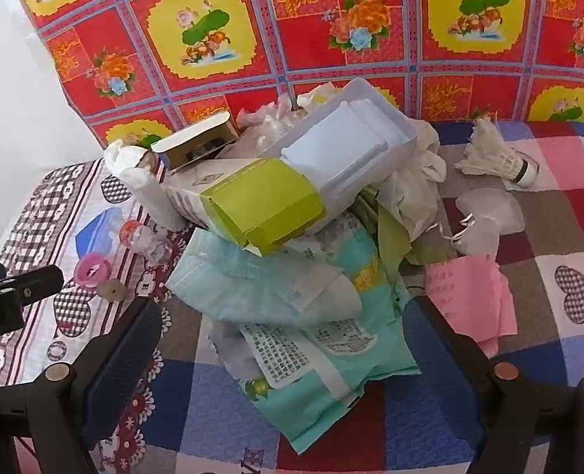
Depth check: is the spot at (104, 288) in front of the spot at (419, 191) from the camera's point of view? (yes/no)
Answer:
no
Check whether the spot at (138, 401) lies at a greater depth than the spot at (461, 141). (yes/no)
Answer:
no
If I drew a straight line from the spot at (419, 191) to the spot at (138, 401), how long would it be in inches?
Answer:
around 11.5 inches
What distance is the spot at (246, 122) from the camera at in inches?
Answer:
around 14.5 inches
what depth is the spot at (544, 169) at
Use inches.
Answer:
around 12.1 inches
